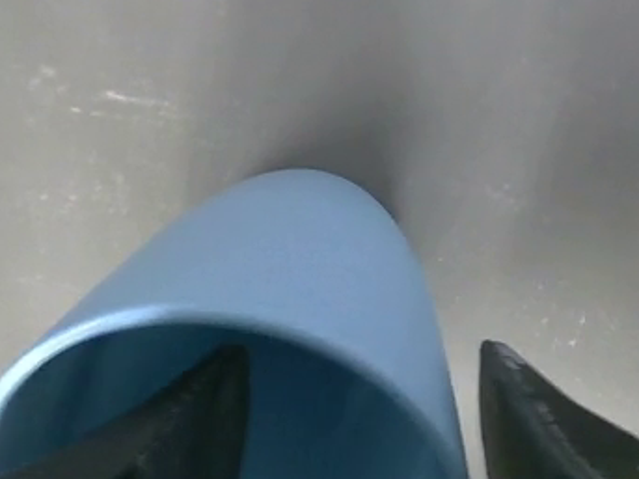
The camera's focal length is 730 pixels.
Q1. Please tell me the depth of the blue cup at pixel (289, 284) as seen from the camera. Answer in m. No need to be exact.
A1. 0.11 m

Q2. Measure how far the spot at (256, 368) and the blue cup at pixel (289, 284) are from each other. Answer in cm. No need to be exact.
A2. 8 cm

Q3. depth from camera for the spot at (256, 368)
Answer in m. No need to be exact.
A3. 0.19 m

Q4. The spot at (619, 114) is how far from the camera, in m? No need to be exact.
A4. 0.18 m

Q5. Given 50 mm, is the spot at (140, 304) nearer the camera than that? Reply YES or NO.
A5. NO

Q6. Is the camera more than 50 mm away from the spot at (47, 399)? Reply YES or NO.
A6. YES

